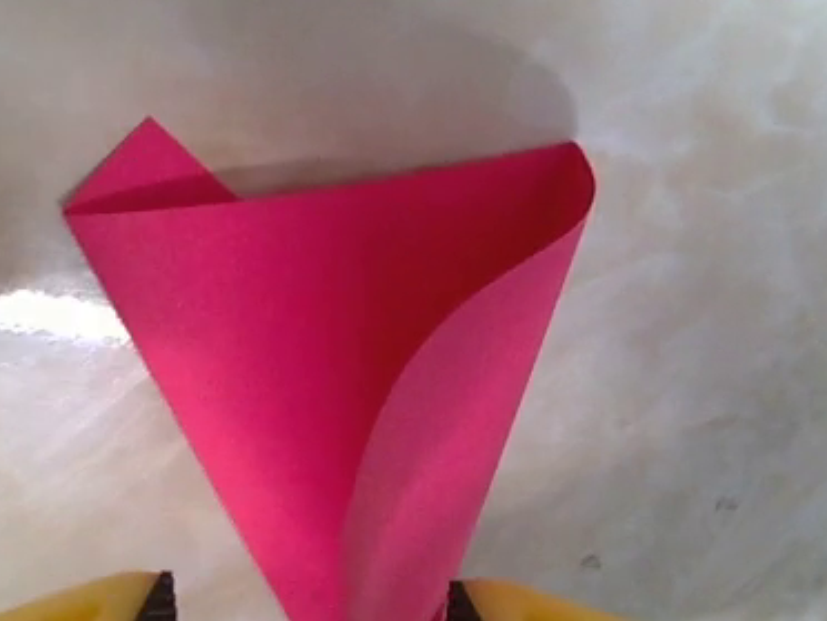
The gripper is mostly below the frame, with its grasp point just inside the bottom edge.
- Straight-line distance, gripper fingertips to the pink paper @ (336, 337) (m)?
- around 0.043 metres
